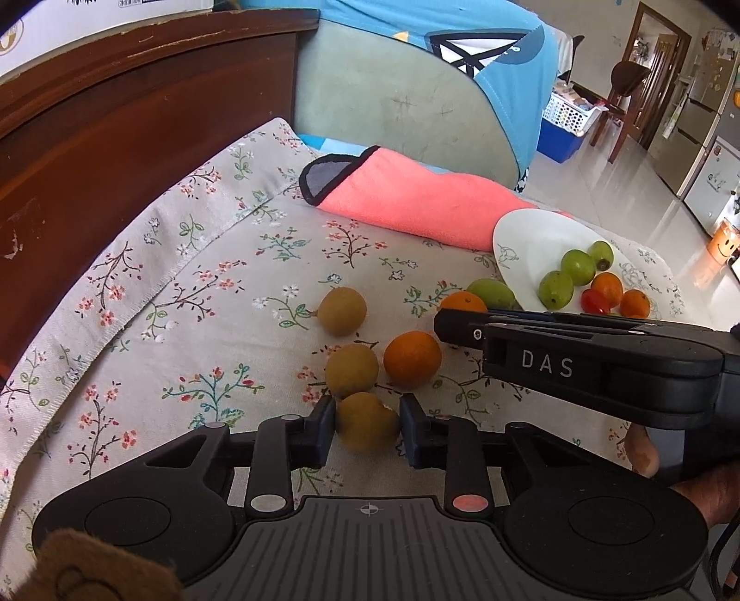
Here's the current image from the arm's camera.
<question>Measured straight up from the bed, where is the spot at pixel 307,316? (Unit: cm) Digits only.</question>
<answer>0.0</answer>
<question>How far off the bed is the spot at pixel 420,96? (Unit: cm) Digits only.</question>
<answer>7.7</answer>
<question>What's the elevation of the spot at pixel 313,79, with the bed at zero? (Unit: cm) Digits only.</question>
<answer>7.5</answer>
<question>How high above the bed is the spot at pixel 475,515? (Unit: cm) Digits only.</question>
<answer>10.5</answer>
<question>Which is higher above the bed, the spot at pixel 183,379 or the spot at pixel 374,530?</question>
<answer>spot at pixel 374,530</answer>
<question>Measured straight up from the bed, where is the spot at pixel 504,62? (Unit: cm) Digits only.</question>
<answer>15.2</answer>
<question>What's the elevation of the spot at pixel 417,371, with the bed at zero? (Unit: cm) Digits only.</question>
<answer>2.0</answer>
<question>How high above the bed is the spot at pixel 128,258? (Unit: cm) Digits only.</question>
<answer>2.8</answer>
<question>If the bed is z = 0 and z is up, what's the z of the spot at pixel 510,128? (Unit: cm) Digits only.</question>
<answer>7.2</answer>
